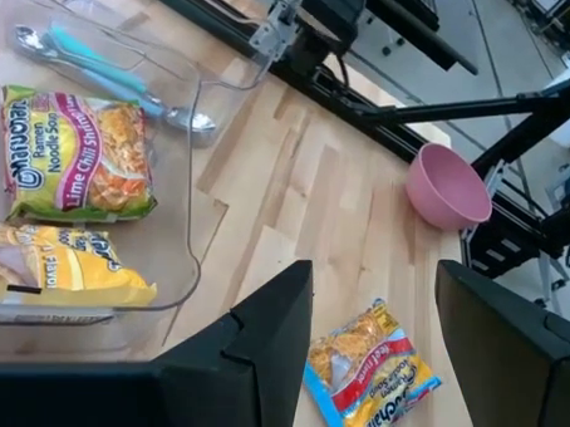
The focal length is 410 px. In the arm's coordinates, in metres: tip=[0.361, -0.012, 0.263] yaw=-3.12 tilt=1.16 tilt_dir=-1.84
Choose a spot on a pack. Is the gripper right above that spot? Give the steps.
Pack: at (369, 367)
Spot straight below the gripper: below the image
Offset right in the image: about 0.172 m
Offset up in the image: about 0.079 m
Image right, in the arm's axes = (cos(yaw), sin(yaw)) = (cos(-3.12), sin(-3.12)) = (-1.000, -0.022)
Image up, in the arm's axes = (-sin(yaw), cos(yaw)) = (0.022, -1.000)
Move = offset right * image right + offset up * image up = 0.172 * (-1.000, -0.022) + 0.079 * (0.022, -1.000) = (-0.170, -0.083) m
New position = tip + move = (0.361, -0.012) + (-0.170, -0.083) = (0.191, -0.095) m
Distance to move = sqrt((-0.170)^2 + (-0.083)^2) = 0.189 m
Lined up (within 0.02 m)? 0.189 >= 0.02, so no
